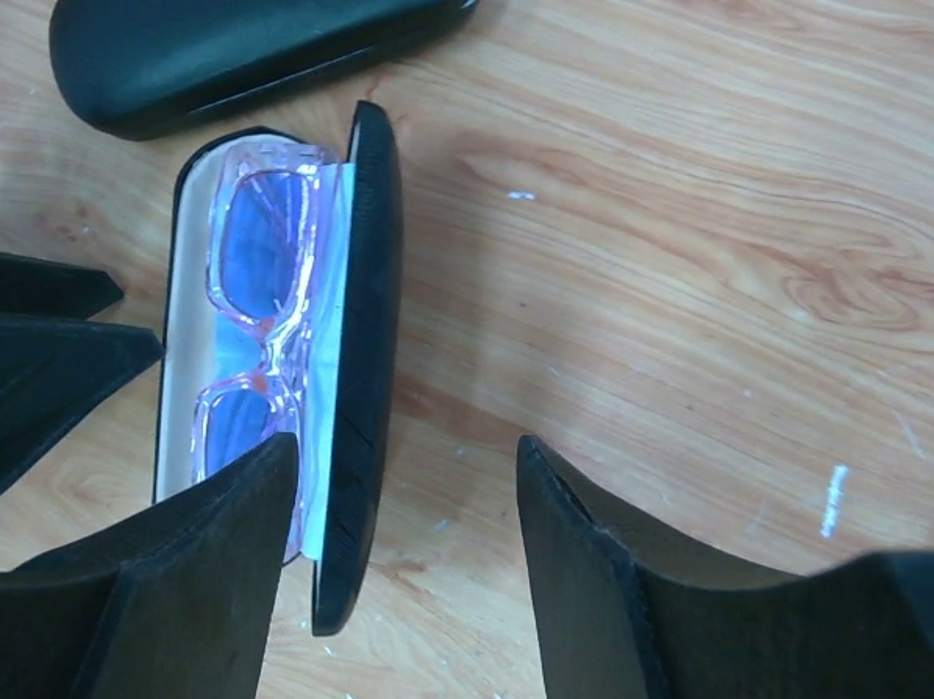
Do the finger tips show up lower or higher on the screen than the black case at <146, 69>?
In the image, the finger tips appear lower than the black case at <146, 69>.
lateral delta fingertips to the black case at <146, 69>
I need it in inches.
Close to 3.7 inches to the left.
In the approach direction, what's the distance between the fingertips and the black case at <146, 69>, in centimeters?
Roughly 13.5 centimeters ahead of the tips.
